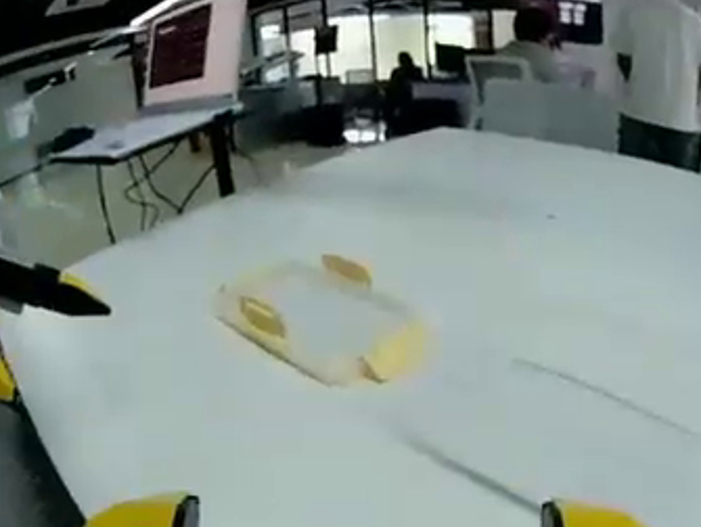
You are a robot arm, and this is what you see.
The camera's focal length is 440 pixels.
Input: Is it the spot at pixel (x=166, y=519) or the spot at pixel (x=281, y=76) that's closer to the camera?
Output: The closer one is the spot at pixel (x=166, y=519).
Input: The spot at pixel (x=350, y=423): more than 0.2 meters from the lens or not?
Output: yes
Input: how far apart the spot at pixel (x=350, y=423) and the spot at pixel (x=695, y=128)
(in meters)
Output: Around 2.89 meters.
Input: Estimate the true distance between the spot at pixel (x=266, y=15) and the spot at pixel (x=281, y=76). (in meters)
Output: ~0.91 meters
